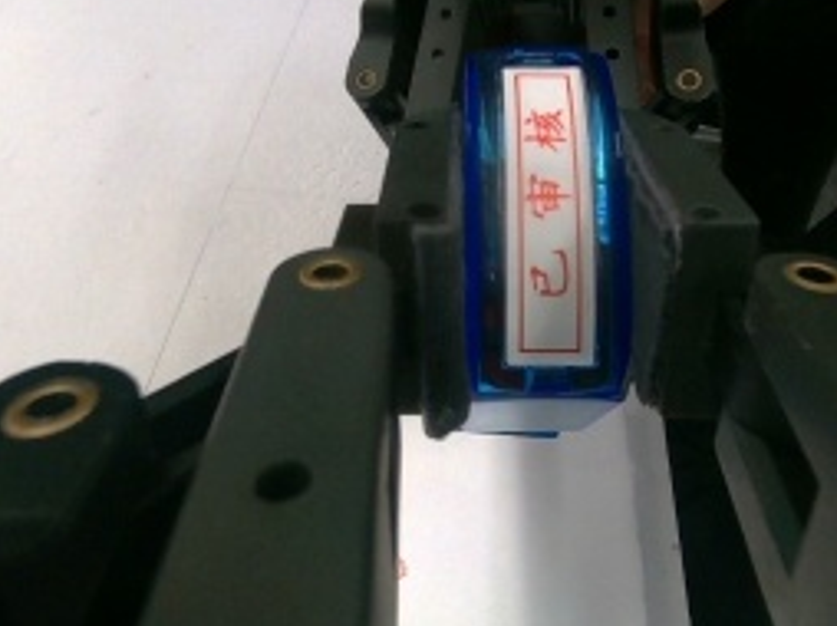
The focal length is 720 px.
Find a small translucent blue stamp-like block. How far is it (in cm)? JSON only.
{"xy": [545, 163], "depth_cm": 11.1}
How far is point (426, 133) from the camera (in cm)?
11.1
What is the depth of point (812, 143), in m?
0.422
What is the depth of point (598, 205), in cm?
10.9
